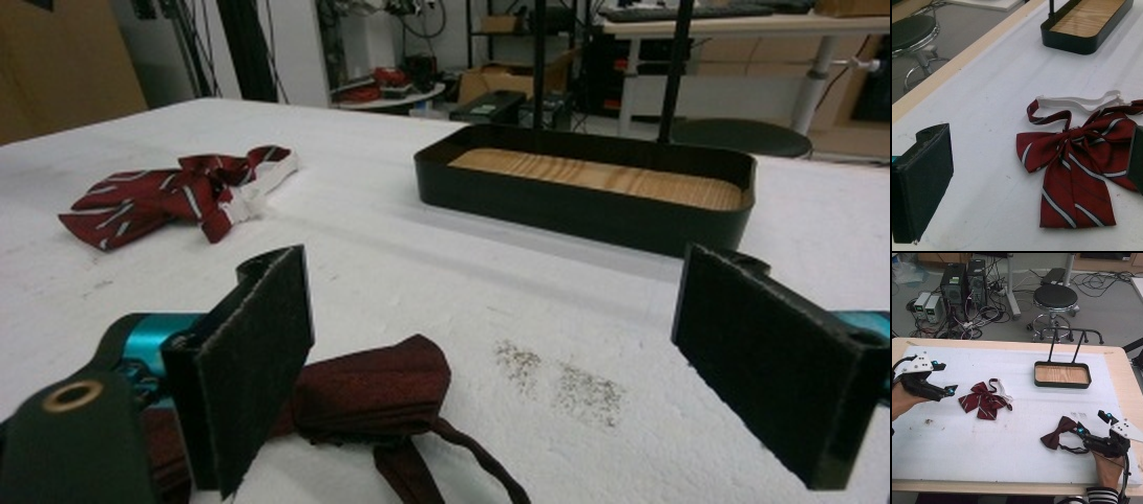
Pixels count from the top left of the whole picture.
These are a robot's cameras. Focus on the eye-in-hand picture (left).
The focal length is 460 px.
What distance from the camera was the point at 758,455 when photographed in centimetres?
14.0

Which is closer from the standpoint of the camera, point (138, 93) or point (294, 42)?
point (138, 93)

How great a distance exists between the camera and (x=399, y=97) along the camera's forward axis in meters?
2.869

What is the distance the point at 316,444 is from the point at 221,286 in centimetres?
12.3

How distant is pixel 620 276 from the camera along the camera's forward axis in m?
0.226

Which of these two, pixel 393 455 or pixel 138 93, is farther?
pixel 138 93

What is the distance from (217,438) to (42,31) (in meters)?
2.079

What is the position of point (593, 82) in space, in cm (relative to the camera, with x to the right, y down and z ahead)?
(87.3, -99.3, 268.9)

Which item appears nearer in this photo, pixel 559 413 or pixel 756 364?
pixel 756 364

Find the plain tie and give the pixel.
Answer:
(368, 404)

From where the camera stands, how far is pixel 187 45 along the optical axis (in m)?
1.240

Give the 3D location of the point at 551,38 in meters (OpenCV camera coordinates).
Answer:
(0.655, -1.316, 2.820)

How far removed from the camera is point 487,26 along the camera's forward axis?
9.555ft

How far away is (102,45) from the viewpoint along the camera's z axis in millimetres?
1634

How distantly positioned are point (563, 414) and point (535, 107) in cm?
24.9

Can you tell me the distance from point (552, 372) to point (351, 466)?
3.14 inches

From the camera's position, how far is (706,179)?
29.5 cm

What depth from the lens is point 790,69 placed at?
174.4 cm
